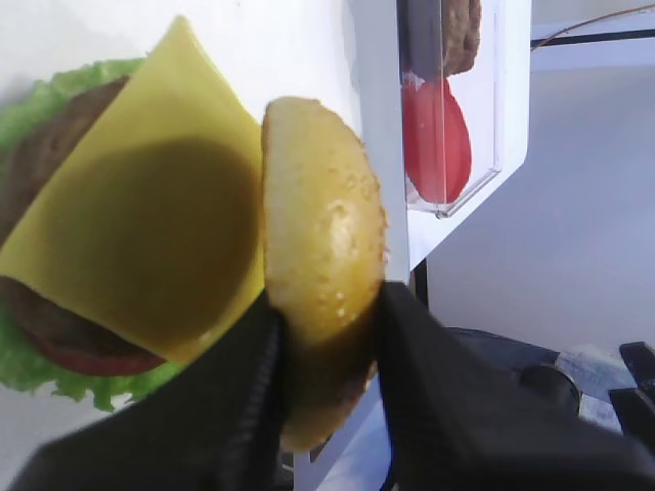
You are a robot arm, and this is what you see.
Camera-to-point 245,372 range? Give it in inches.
Around 3.1 inches.

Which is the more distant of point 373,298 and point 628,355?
Point 628,355.

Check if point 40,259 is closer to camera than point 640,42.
Yes.

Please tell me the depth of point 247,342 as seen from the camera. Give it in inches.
Around 3.5 inches.

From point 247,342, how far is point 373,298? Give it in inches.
Around 1.2 inches.

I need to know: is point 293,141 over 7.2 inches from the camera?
No.

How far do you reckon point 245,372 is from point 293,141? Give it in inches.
Around 2.0 inches.

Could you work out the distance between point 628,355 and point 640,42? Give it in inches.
Around 29.3 inches.

